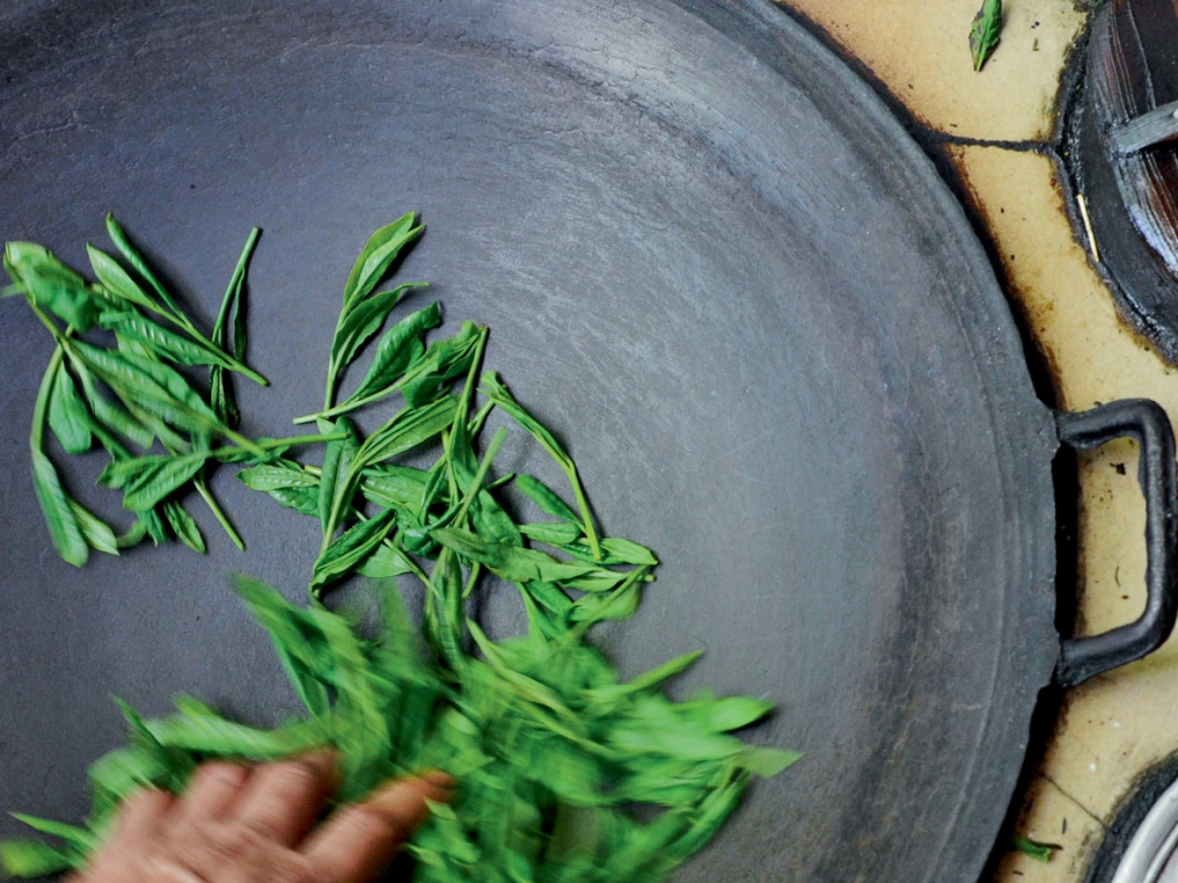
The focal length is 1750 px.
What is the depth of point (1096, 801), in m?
0.789
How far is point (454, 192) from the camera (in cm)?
85.7
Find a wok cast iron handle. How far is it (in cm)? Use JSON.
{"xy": [1158, 531], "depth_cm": 73.9}
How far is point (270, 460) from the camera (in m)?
0.837
